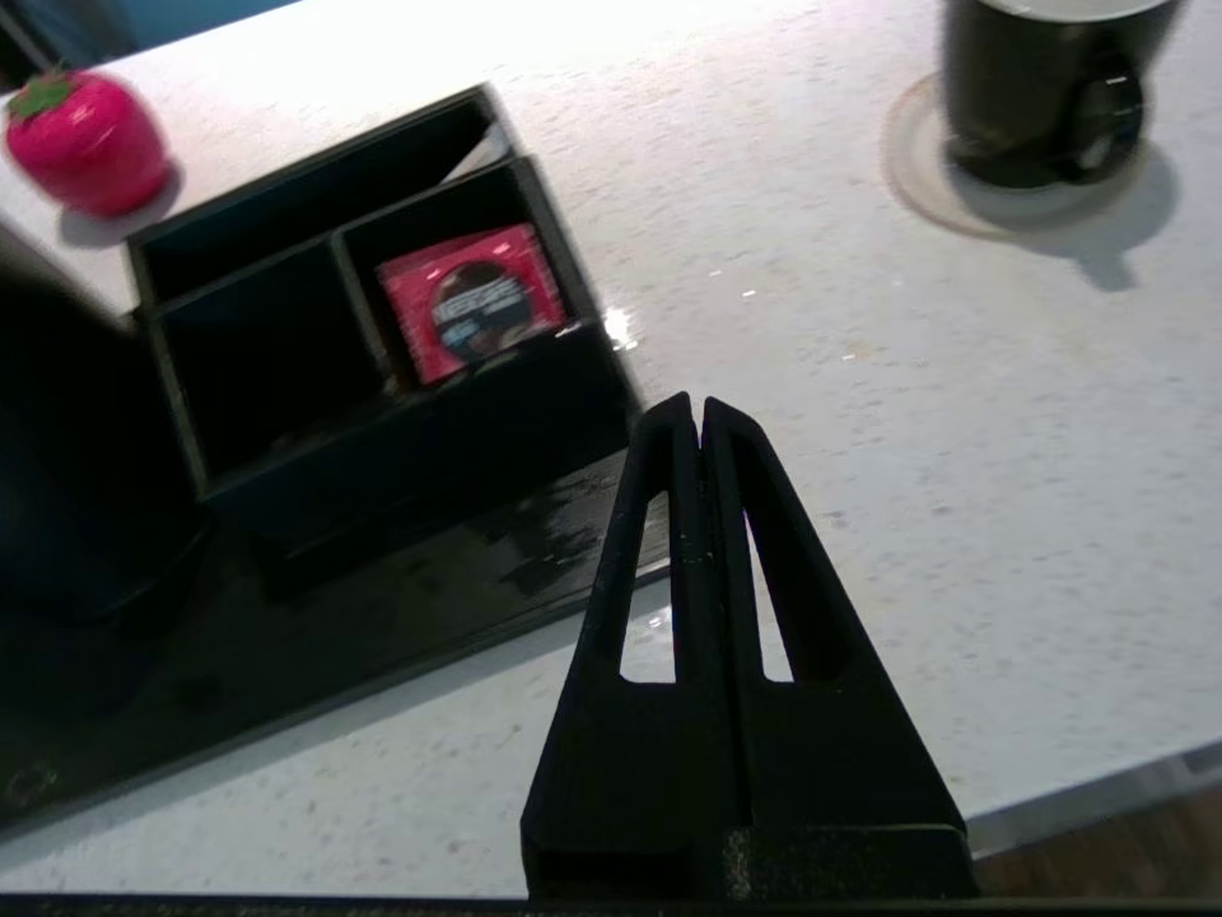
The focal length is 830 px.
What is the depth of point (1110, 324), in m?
0.35
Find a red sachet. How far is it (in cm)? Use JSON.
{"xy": [469, 288], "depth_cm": 35.1}
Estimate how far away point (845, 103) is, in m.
0.44
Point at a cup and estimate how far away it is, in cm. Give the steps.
Pixel: (1046, 59)
Opposite edges: (943, 94), (1146, 94)
Apparent span = 1146 - 943 = 203 px
True span ≈ 8.2 cm
Distance = focal length · true span / apparent span = 830 · 8.2 / 203 = 33.5 cm
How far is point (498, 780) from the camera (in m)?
0.30
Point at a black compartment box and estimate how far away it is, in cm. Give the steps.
Pixel: (345, 454)
Opposite edges: (178, 427), (575, 258)
Apparent span = √((575 - 178)² + (427 - 258)²) = 431 px
True span ≈ 16.8 cm
Distance = focal length · true span / apparent span = 830 · 16.8 / 431 = 32.4 cm
